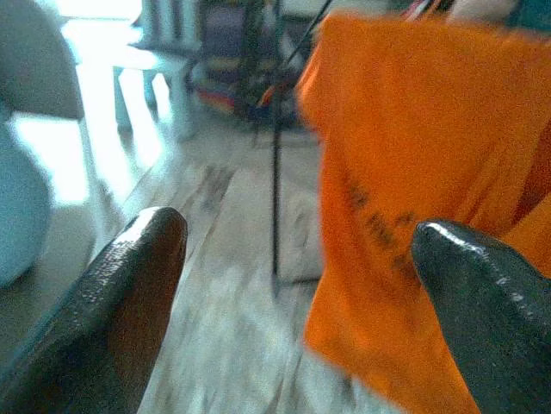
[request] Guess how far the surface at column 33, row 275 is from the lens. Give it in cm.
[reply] 47.7 cm
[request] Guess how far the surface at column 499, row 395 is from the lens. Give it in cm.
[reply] 6.6 cm
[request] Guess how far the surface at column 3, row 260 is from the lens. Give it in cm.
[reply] 44.0 cm
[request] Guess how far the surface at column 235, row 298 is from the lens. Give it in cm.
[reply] 92.3 cm
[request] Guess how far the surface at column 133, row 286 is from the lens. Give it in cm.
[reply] 6.6 cm
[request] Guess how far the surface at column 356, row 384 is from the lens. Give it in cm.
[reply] 81.3 cm
